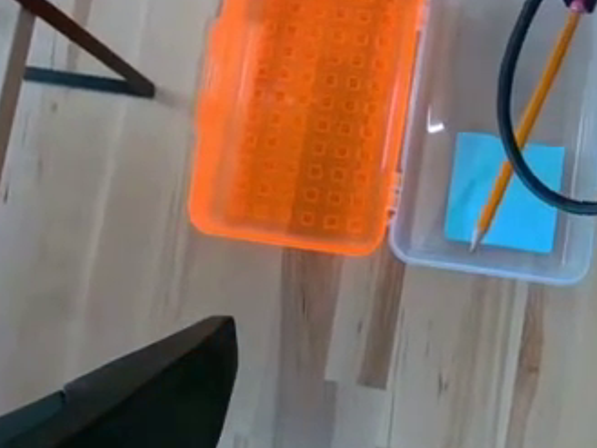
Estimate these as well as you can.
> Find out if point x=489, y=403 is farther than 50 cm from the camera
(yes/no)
no
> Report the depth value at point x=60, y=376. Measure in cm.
around 45.7 cm
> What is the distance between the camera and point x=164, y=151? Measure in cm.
around 46.1 cm
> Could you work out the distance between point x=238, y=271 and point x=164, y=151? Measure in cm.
around 10.5 cm
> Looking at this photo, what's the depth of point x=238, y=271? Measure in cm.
around 43.9 cm
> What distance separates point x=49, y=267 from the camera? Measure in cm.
around 46.8 cm
